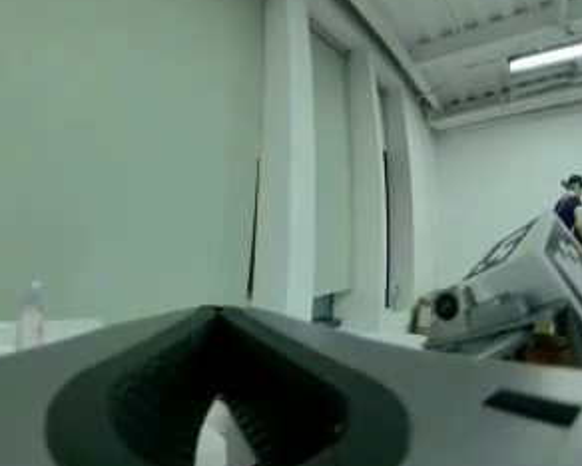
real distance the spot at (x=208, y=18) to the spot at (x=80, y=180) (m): 0.95
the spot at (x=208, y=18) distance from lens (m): 1.11
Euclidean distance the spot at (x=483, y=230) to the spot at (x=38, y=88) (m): 4.17
